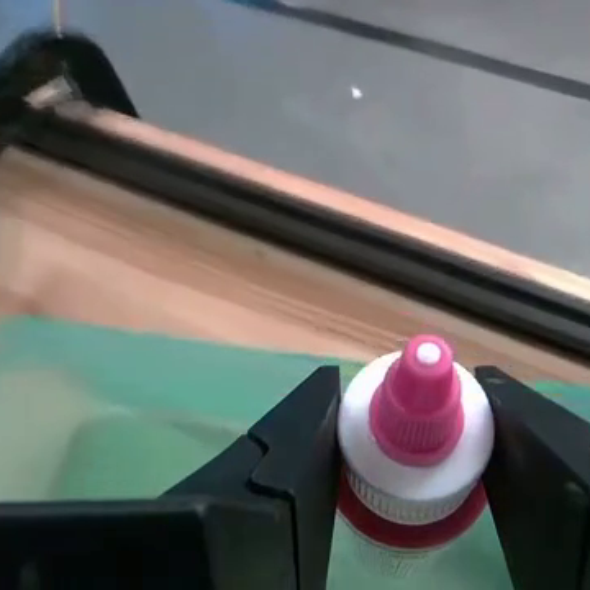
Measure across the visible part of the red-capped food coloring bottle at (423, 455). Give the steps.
Real size ≈ 2.4 cm
Endpoints: (344, 455), (489, 455)
Size in the image = 489 − 344 = 145 px
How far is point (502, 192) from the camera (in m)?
1.332
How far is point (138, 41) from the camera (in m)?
1.682
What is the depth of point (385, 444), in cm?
8.4
